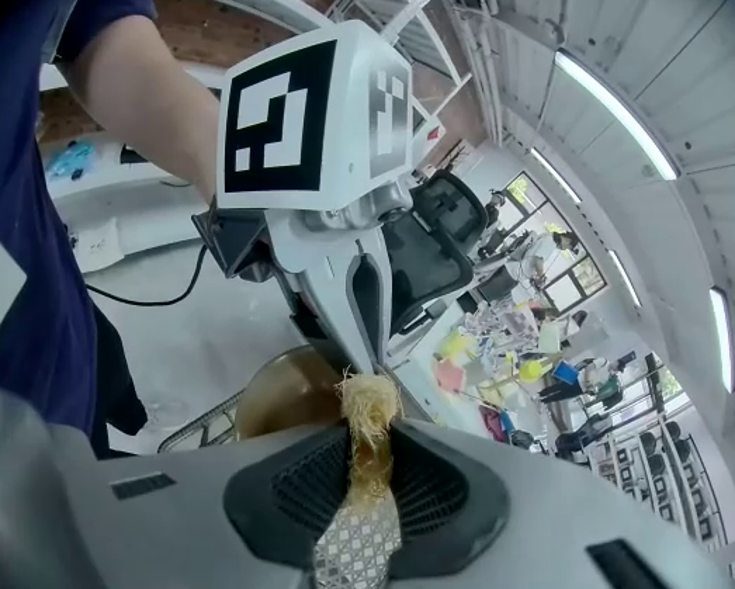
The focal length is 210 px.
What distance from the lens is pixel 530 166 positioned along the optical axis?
3471mm

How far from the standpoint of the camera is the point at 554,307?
3.722 metres

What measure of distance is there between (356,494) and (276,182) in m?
0.131

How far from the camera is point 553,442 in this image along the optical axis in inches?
90.86

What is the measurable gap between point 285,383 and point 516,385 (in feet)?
3.220

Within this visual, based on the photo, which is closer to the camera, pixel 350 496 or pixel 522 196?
pixel 350 496

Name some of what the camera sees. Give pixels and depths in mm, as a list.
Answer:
- bowl (276, 390): 151 mm
- scrubber (368, 411): 74 mm

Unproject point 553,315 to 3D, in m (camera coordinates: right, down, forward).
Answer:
(4.034, 0.401, 3.715)

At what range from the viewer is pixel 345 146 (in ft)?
0.220

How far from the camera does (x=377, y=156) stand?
89mm

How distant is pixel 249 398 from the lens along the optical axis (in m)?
0.139

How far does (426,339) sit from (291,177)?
0.680m

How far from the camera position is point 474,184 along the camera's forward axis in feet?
13.001

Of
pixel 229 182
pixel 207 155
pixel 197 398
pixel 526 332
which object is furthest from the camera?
pixel 526 332

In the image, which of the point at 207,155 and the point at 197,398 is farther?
the point at 197,398

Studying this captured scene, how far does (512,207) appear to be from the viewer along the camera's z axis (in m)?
3.889

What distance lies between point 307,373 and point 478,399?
692 millimetres

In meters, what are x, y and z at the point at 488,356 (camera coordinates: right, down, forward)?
(0.435, 0.219, 0.681)
